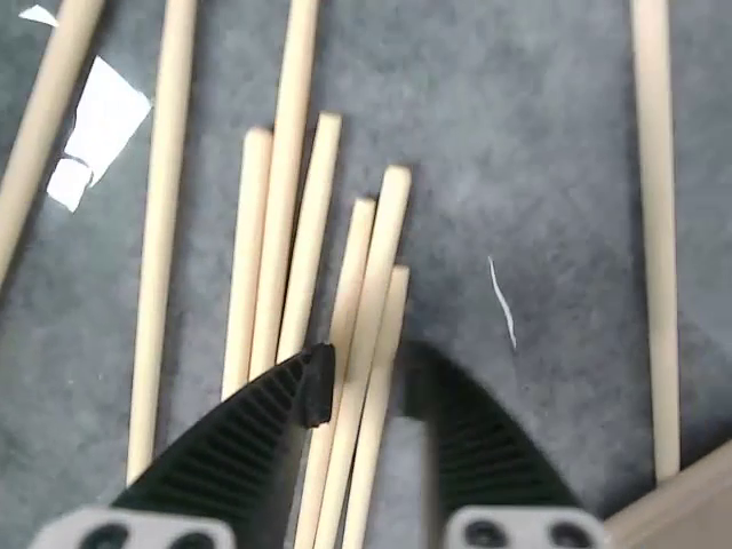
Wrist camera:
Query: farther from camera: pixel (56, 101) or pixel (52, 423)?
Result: pixel (52, 423)
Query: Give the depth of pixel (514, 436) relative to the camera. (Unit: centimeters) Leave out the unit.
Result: 9.7
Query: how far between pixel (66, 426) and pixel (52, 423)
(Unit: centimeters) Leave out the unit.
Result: 0.4
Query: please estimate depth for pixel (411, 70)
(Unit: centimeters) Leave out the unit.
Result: 10.5
